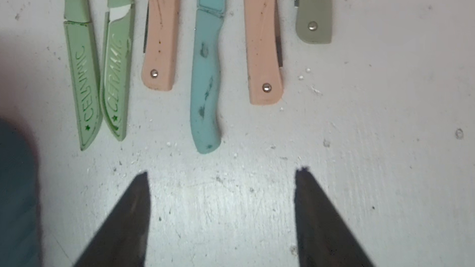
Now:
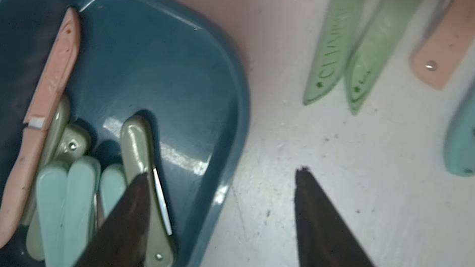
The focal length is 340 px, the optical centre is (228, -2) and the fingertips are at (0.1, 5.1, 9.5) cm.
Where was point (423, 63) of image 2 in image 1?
[149, 74]
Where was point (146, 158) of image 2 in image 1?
out of view
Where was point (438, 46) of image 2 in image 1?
[151, 55]
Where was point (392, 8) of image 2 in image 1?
[113, 39]
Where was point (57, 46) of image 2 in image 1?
out of view
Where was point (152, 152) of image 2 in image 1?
out of view
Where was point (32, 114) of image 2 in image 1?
out of view
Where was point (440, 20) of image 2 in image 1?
[147, 33]
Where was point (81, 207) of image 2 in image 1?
out of view
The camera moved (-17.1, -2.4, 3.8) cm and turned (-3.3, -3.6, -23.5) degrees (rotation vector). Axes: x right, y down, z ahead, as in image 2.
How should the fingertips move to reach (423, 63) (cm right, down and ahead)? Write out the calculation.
Same point in image 1: (149, 74)
Lens distortion: small
With the camera's turn undone = (149, 74) rotated by (3.3, 3.6, 23.5) degrees = (152, 21)
Shift in x = 152 - 423 = -271 px
Pixels from centre = 152 - 228 = -76 px
Depth = (focal length * move right - pixels from centre * move ahead) / shift = (340 * (-17.1) - (-76) * 3.8) / (-271) = (-5814 - (-288.8)) / (-271) = -5525.2 / (-271) = 20.4 cm
Right of the camera: about 11.8 cm
Down from the camera: about 3.6 cm
Offset = (right, down, depth) - fingertips = (11.8, 3.6, 20.4) - (0.1, 5.1, 9.5) = (11.7, -1.5, 10.9) cm
Is that point where the fingertips would close? no
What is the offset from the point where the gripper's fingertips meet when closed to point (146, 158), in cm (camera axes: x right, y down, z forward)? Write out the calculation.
Same point in image 1: out of view, so can't triangulate
Depth by eye: about 23.6 cm
Right of the camera: about -5.7 cm
Down from the camera: about 10.3 cm
Offset = (right, down, depth) - fingertips = (-5.7, 10.3, 23.6) - (0.1, 5.1, 9.5) = (-5.8, 5.2, 14.1) cm
Is that point where the fingertips would close? no
